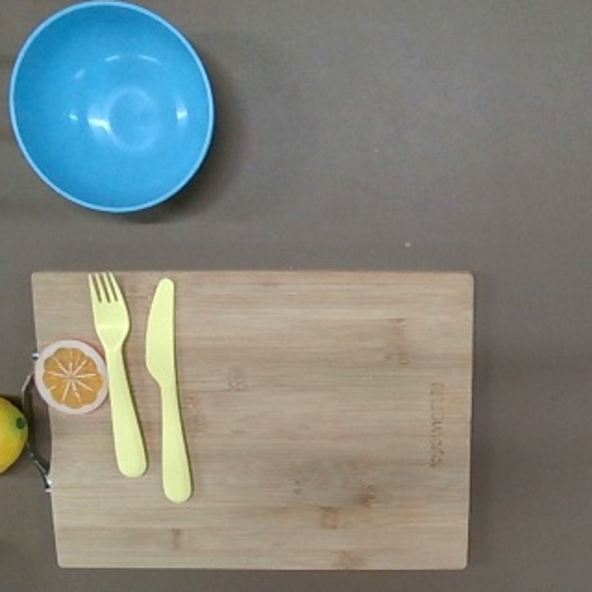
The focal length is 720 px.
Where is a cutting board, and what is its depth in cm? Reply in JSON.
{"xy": [324, 380], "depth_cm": 54.5}
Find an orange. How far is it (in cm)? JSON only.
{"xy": [69, 369], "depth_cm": 53.9}
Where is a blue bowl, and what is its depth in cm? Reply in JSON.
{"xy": [111, 91], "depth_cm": 50.6}
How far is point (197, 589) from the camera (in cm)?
58.5
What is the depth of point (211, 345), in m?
0.539
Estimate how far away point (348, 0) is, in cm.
50.9
